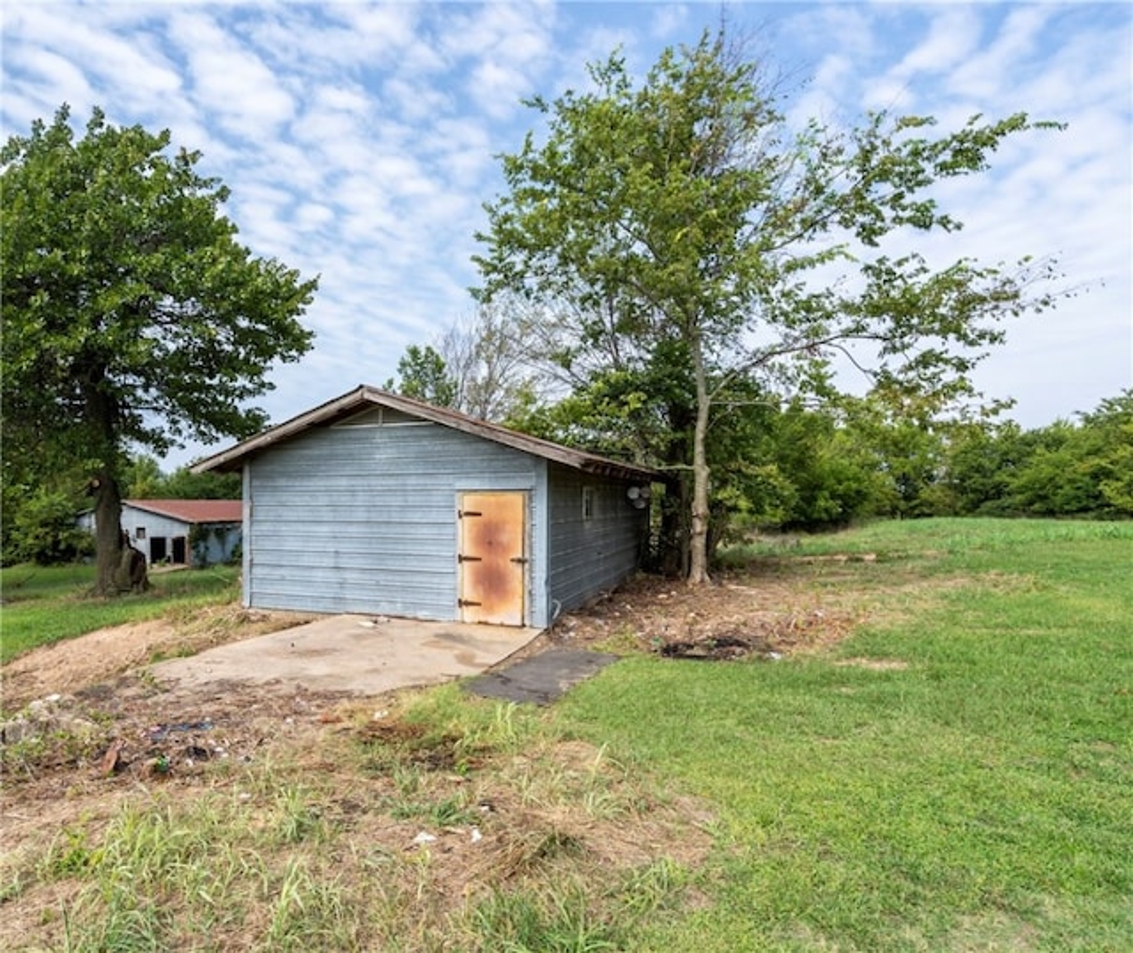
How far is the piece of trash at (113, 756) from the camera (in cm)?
390.6
